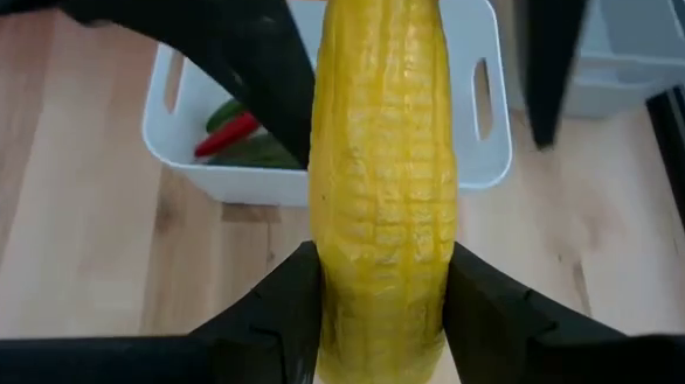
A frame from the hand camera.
Input: Camera-wise, point (311, 250) or point (218, 291), which is closer?
Output: point (311, 250)
Input: Looking at this photo, what's the depth of the yellow corn at (386, 182)? Round it.
Output: ~0.08 meters
Input: Measure how far point (561, 182) and the yellow corn at (386, 182) are from each other. Round it.
Output: ~0.27 meters
Input: Camera-to-point (194, 148) range? Round it.
Output: ~0.26 meters
Input: What distance is point (561, 182) from the camera at? Round it.
Output: ~0.30 meters
